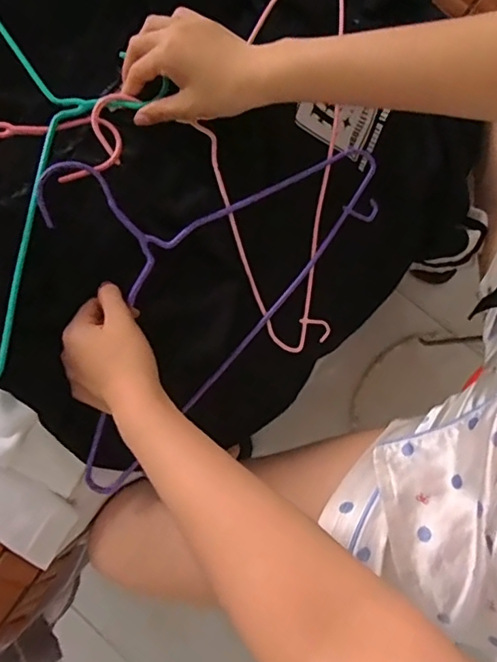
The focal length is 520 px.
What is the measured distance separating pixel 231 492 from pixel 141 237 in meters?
0.223

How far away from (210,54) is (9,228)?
217mm

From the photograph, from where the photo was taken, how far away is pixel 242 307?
490 mm

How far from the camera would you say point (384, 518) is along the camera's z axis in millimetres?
448

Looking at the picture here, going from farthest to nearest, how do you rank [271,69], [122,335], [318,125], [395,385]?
[395,385] > [318,125] > [122,335] > [271,69]

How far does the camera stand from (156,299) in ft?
1.570

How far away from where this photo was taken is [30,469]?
0.484 meters

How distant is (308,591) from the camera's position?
28.9 centimetres

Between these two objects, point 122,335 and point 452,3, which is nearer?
point 122,335

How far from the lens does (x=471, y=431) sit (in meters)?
0.438

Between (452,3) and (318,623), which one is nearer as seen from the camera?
(318,623)

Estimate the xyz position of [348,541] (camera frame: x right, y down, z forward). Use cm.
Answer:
(8.2, 16.8, 45.2)

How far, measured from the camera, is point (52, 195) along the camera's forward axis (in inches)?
17.82

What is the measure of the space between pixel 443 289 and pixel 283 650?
0.825 metres

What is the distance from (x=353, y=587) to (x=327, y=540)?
0.113 feet

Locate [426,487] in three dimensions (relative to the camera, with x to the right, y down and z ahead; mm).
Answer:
(148, 127, 453)

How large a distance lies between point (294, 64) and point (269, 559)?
1.060ft

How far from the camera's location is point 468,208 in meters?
0.560

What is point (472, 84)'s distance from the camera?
323 millimetres

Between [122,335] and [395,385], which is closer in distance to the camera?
[122,335]

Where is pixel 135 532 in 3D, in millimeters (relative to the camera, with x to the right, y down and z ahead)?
(-103, 180, 506)

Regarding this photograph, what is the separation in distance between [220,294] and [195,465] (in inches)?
6.94

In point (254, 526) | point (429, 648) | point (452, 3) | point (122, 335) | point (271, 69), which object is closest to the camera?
point (429, 648)
